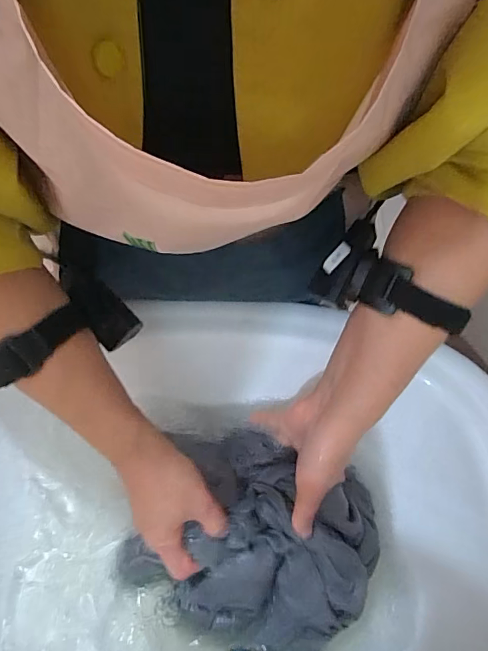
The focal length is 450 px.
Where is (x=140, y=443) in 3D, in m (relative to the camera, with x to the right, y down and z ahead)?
(-0.075, 0.086, 0.318)

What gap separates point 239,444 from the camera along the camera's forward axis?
43.8cm

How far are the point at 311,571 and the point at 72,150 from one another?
36.1 cm

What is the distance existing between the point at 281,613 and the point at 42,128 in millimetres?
395

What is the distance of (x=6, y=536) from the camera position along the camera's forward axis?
39.4 centimetres

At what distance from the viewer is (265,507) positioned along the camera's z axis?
1.269 feet

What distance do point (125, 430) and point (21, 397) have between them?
0.602 feet

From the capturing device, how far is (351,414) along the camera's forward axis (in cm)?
33.3

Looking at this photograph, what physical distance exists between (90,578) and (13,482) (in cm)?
11.7

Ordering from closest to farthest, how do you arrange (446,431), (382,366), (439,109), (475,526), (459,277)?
(439,109) < (459,277) < (382,366) < (475,526) < (446,431)

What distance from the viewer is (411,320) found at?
0.310 metres

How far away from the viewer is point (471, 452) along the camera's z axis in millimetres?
402

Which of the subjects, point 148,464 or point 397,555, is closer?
point 148,464

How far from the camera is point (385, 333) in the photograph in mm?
318

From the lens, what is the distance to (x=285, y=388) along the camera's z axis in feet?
1.499

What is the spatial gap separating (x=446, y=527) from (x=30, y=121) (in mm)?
432

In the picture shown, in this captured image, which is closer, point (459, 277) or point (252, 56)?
point (252, 56)

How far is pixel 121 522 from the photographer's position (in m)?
0.437

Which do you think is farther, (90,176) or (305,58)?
(90,176)

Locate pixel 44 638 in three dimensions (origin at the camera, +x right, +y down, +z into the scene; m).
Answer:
(-0.173, 0.271, 0.371)

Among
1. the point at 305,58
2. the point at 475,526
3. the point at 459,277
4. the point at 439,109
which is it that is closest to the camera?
the point at 305,58

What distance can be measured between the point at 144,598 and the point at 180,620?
41 mm

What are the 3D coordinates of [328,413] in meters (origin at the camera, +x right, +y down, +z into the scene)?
(0.065, 0.069, 0.344)
